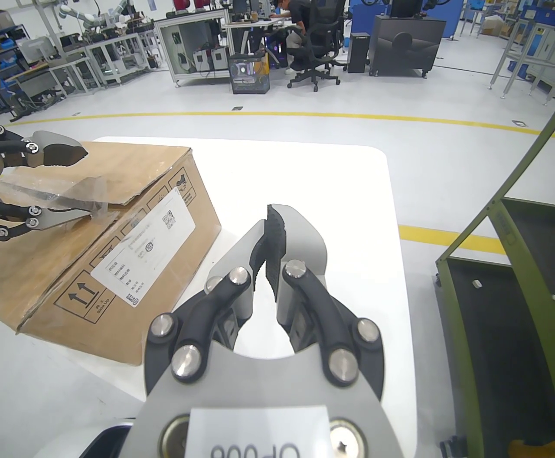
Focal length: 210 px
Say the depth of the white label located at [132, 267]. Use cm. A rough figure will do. 21
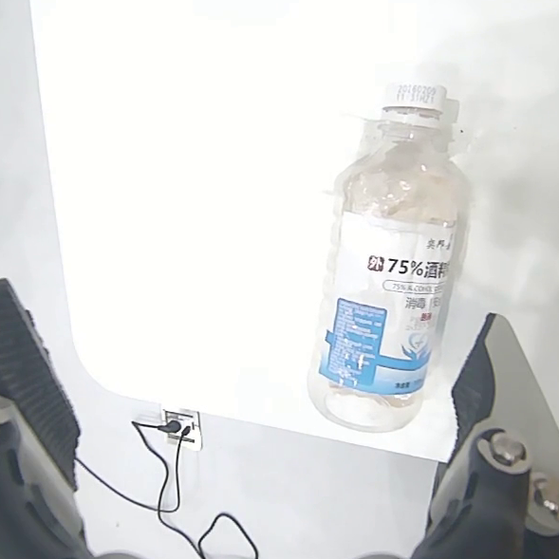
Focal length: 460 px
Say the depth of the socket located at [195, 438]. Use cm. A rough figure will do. 114
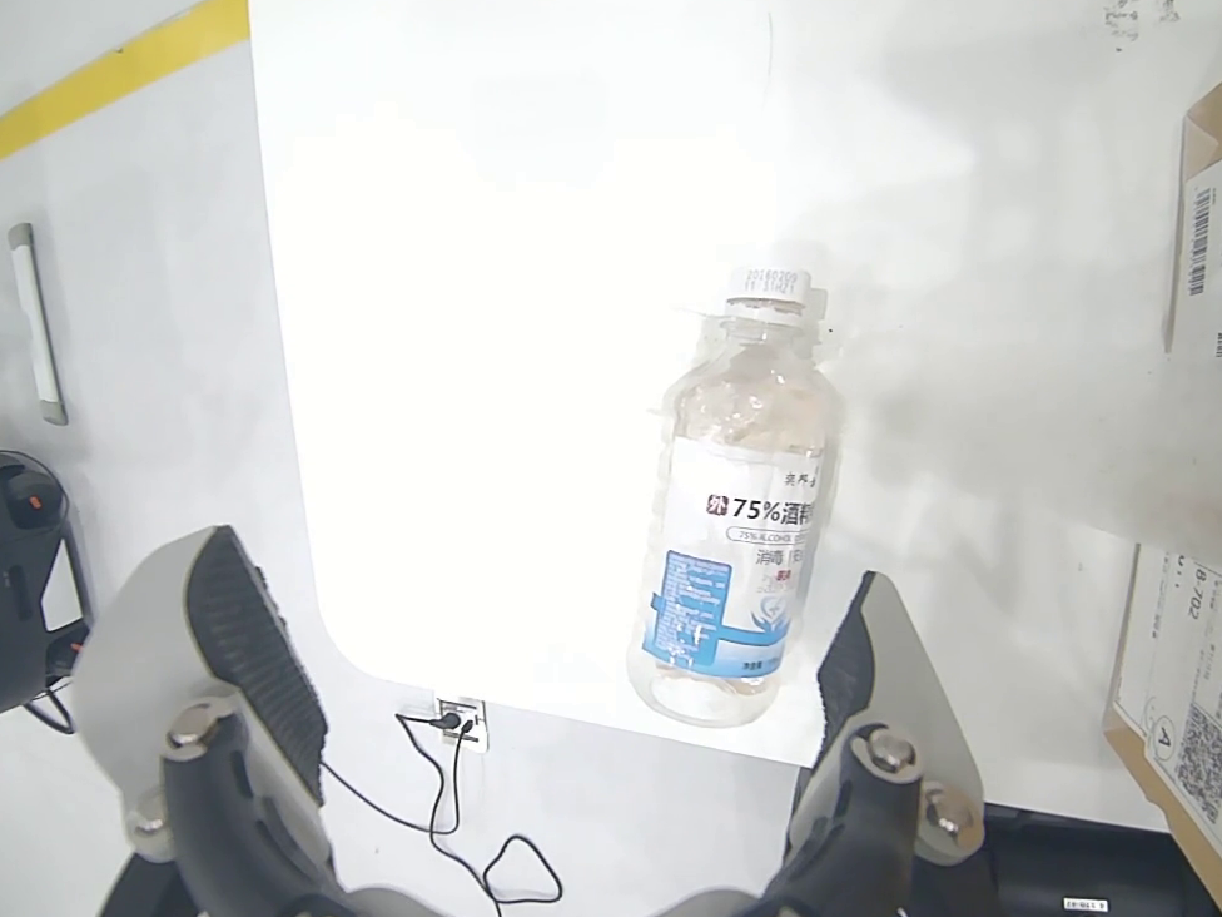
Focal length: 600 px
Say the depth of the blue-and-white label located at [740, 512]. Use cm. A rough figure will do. 22
